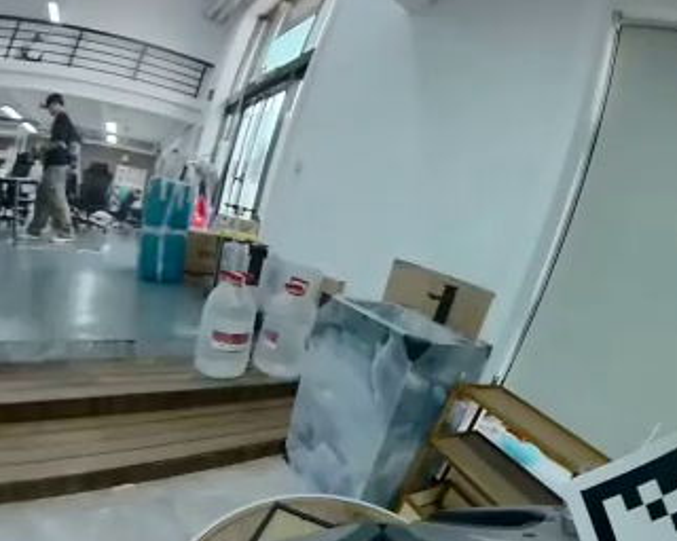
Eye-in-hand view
Input: Identify the one closer to the camera: the surface at (163, 531) or the surface at (542, 309). Reply in plain English.
Output: From the camera's viewpoint, the closer of the surface at (163, 531) and the surface at (542, 309) is the surface at (163, 531).
Input: Identify the one closer to the camera: the surface at (333, 104) or the surface at (496, 455). Reply in plain English.
Output: From the camera's viewpoint, the closer of the surface at (333, 104) and the surface at (496, 455) is the surface at (496, 455).
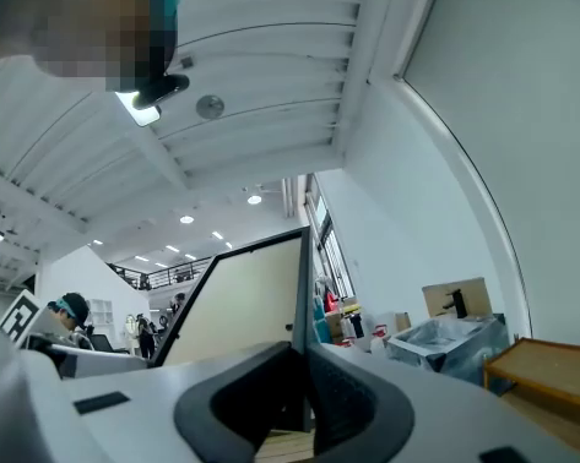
Input: Identify the one closer to the camera: the surface at (350, 326) or the surface at (280, 224). Reply in plain English.
Output: From the camera's viewpoint, the closer of the surface at (350, 326) and the surface at (280, 224) is the surface at (350, 326).
Input: Identify the one closer to the camera: the surface at (211, 185) or the surface at (429, 304). Reply in plain English.
Output: From the camera's viewpoint, the closer of the surface at (211, 185) and the surface at (429, 304) is the surface at (429, 304).
